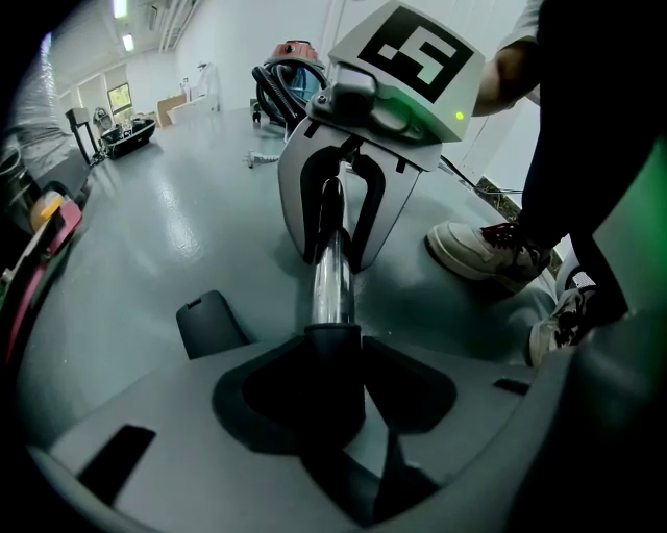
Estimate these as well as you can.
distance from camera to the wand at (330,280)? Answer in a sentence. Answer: The wand at (330,280) sits about 0.108m away.
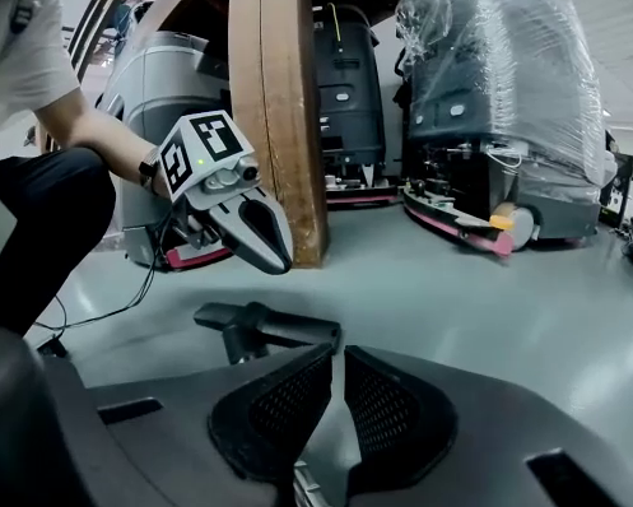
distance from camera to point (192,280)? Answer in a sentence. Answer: Point (192,280) sits about 0.463m away.
